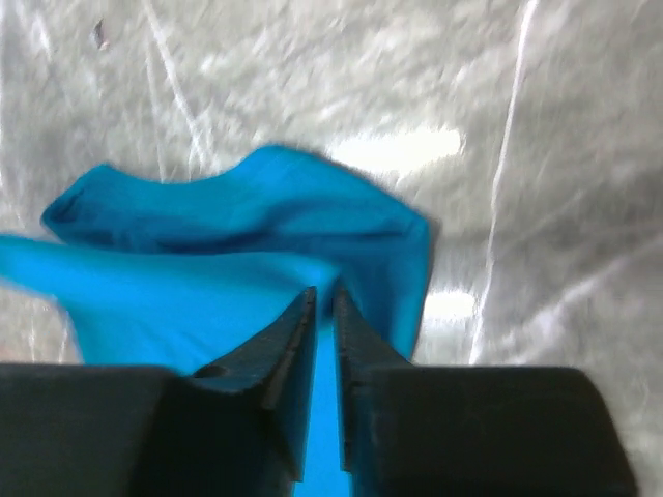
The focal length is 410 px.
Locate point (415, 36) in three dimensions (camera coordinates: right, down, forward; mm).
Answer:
(31, -86, 165)

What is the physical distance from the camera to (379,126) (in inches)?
7.18

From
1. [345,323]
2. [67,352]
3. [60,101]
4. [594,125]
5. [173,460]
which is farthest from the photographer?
[67,352]

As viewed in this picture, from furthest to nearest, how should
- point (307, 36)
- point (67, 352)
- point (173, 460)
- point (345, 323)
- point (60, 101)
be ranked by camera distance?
point (67, 352), point (60, 101), point (307, 36), point (345, 323), point (173, 460)

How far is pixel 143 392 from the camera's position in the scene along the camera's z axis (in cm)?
3.3

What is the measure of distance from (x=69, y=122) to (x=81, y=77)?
0.04m

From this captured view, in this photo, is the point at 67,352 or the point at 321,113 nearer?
the point at 321,113

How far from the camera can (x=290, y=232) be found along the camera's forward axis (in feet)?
0.69

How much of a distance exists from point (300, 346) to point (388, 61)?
0.13m

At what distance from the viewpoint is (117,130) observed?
262 millimetres

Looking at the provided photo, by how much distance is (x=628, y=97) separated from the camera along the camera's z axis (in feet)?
0.46

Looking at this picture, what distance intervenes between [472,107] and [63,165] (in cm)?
29.3

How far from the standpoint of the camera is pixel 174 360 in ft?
0.91

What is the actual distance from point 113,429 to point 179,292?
0.18 m

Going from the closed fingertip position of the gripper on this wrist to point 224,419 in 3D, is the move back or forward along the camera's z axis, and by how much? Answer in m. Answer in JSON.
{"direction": "back", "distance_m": 0.101}

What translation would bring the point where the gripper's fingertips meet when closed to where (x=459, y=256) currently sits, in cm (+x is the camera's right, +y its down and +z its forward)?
(5.9, -1.4, 3.2)

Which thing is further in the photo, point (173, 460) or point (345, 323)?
point (345, 323)

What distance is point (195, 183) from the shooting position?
23.9 cm

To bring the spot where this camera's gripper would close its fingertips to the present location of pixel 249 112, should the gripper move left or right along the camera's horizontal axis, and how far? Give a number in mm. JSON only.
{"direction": "left", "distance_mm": 42}

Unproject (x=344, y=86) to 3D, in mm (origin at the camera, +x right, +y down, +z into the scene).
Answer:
(2, -73, 185)

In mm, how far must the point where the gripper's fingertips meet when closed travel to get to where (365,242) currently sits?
52

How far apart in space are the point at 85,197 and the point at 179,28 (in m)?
0.14

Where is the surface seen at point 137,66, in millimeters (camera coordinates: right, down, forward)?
(-120, -107, 240)

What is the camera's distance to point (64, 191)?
12.10 inches

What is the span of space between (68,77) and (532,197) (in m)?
0.30

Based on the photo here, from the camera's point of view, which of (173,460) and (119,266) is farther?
(119,266)

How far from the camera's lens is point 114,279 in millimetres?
216
